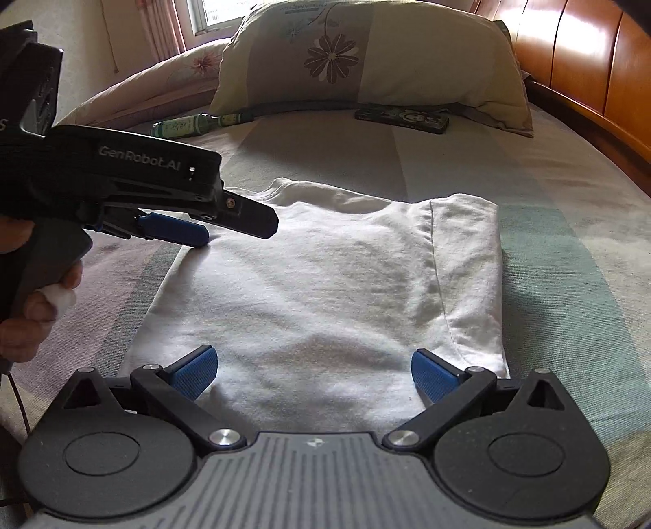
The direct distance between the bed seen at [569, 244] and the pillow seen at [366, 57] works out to 18.5 in.
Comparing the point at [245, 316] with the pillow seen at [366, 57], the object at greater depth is the pillow seen at [366, 57].
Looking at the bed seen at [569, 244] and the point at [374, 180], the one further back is the point at [374, 180].
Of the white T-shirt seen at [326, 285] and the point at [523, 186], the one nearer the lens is the white T-shirt seen at [326, 285].
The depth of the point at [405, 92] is 18.4 in.
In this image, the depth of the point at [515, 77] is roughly 15.5 in.
